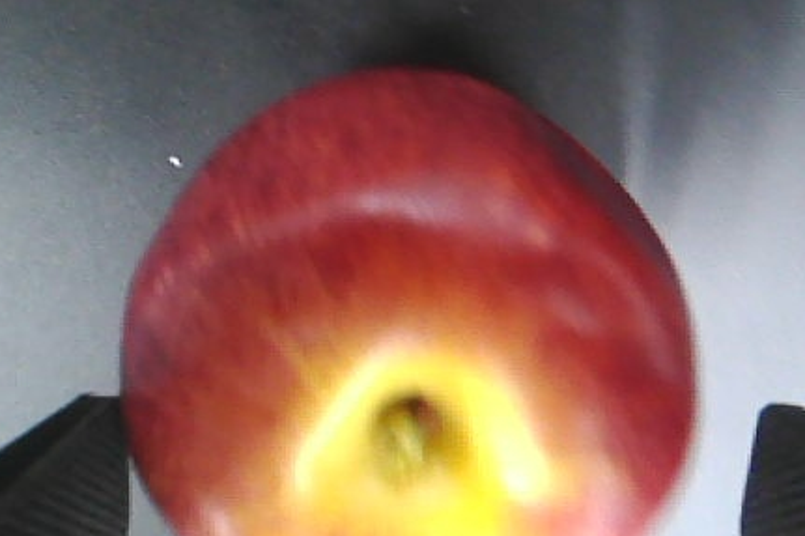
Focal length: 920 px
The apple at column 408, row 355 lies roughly 0.022 meters from the fingertips.
